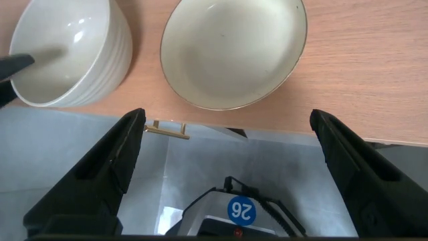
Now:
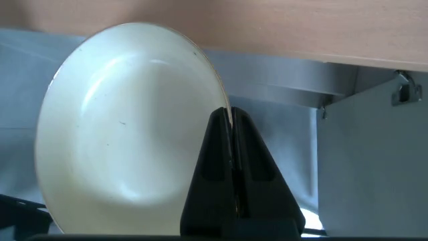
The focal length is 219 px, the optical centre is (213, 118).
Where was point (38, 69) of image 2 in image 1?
[83, 128]
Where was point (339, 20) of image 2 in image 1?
[402, 98]
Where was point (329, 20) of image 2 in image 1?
[390, 98]
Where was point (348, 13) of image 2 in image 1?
[412, 90]
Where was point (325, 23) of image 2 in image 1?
[385, 101]
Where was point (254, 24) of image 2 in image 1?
[305, 104]
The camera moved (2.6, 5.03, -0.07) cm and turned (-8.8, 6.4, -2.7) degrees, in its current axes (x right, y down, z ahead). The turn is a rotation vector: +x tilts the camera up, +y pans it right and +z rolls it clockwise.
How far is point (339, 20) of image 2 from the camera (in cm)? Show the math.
Same point in image 1: (402, 98)
Lens distortion: small
With the camera's turn undone = (402, 98) rotated by (8.8, -6.4, 2.7) degrees = (368, 74)
Disparity in y = 74 - 20 = 54 px
Pixels from centre = 74 - 118 = -44 px
Depth = (focal length × move down - pixels from centre × move ahead) / disparity = (219 × 5.03 - (-44) × (-0.07)) / 54 = (1101.57 - 3.08) / 54 = 1098.49 / 54 = 20.3 cm
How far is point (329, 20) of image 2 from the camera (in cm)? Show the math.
Same point in image 1: (390, 98)
Lens distortion: small
With the camera's turn undone = (390, 98) rotated by (8.8, -6.4, 2.7) degrees = (357, 74)
Disparity in y = 74 - 20 = 54 px
Pixels from centre = 74 - 118 = -44 px
Depth = (focal length × move down - pixels from centre × move ahead) / disparity = (219 × 5.03 - (-44) × (-0.07)) / 54 = (1101.57 - 3.08) / 54 = 1098.49 / 54 = 20.3 cm
